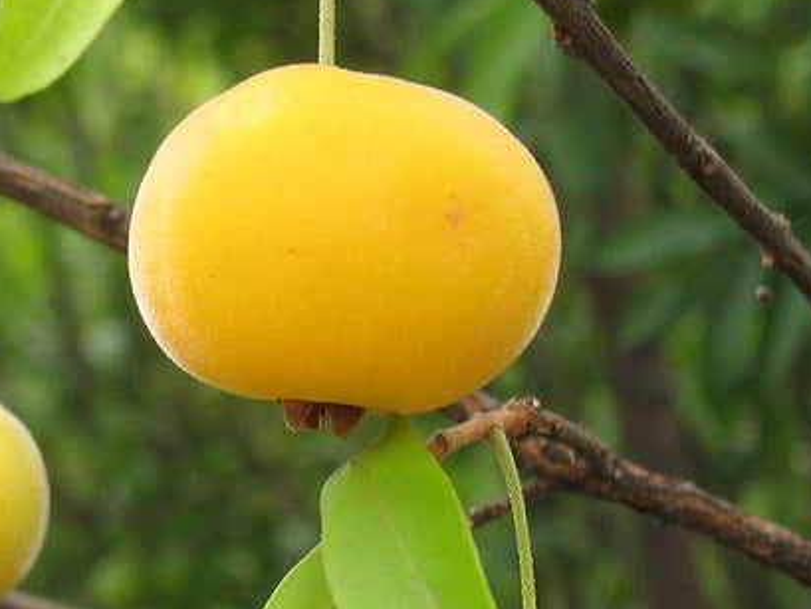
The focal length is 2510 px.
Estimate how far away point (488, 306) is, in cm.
17.0
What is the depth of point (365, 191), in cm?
16.7
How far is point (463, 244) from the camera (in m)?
0.168
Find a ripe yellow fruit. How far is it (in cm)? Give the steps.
Pixel: (344, 244)
Opposite edges: (131, 233), (558, 256)
Span in the image = √((558 − 131)² + (256 − 233)²) = 428 px
True span ≈ 2.9 cm
Depth = focal length × true span ÷ span in the image = 2510 × 2.9 ÷ 428 = 17.0 cm
